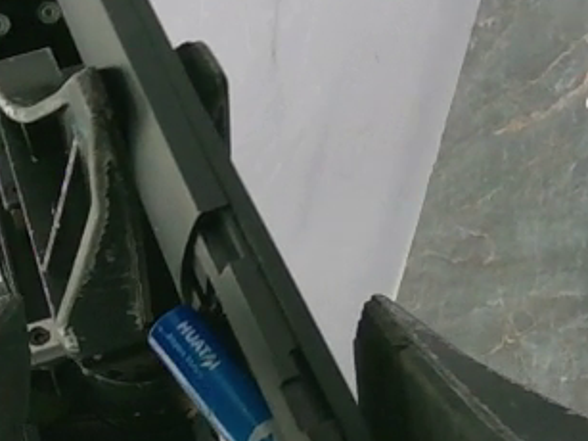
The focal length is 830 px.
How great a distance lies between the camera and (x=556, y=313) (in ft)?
1.718

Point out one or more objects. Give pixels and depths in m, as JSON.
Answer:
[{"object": "remote control", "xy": [159, 121], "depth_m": 0.134}]

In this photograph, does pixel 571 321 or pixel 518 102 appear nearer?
pixel 571 321

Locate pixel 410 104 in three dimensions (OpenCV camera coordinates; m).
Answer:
(0.107, -0.109, 0.799)

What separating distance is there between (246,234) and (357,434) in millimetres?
33

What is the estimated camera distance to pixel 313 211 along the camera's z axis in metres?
0.774

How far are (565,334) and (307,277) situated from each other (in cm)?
30.4

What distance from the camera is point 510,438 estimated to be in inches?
3.39

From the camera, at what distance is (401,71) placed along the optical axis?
0.795 meters

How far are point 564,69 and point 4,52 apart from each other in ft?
1.421

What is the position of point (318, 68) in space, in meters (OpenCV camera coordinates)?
(0.021, -0.140, 0.770)

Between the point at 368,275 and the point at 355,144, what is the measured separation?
0.123m

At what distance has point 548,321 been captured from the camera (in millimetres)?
527

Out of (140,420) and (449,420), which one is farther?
(140,420)

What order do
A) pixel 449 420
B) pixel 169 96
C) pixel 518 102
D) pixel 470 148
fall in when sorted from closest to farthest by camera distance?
pixel 449 420
pixel 169 96
pixel 518 102
pixel 470 148

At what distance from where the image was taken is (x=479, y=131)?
669 millimetres

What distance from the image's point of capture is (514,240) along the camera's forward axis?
0.584 metres

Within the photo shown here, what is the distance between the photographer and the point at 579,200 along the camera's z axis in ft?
1.756
